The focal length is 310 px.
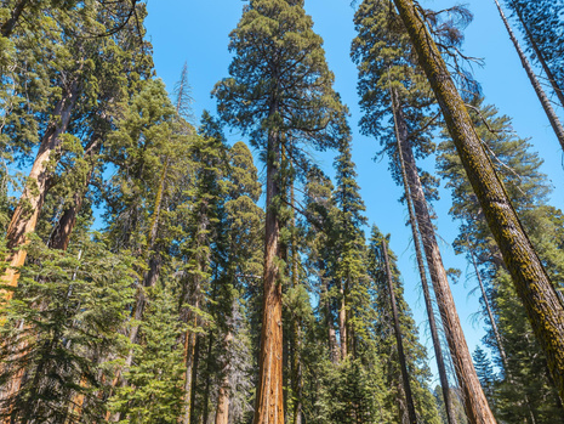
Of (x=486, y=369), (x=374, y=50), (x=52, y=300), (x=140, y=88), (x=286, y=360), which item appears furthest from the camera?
(x=486, y=369)

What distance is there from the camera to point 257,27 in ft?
37.4

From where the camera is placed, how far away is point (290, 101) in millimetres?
12413

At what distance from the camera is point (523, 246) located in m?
3.30

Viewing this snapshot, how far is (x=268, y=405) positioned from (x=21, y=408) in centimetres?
509

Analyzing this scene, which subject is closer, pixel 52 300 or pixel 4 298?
pixel 52 300

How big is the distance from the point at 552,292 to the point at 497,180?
4.48ft

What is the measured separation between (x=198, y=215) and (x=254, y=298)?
767cm

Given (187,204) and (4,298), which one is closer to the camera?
(4,298)

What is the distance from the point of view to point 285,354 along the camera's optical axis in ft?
62.7

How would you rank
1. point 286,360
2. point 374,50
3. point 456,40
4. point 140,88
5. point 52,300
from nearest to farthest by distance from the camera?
1. point 52,300
2. point 456,40
3. point 374,50
4. point 140,88
5. point 286,360

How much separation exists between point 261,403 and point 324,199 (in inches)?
354

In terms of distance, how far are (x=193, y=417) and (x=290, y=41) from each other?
1700 centimetres

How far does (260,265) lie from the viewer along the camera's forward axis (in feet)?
53.6

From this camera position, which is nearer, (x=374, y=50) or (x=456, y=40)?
(x=456, y=40)

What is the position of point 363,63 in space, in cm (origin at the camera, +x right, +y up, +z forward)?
(320, 576, 1272)

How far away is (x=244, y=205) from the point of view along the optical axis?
56.2 ft

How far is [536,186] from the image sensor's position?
21595mm

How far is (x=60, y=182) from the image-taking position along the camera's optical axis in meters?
12.3

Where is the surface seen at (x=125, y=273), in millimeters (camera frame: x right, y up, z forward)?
(-3745, -1510, 7308)

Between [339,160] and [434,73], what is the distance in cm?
1652

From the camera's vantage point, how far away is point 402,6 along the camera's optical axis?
5.10 metres

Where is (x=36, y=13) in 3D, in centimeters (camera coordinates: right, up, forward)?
(-425, 339, 560)
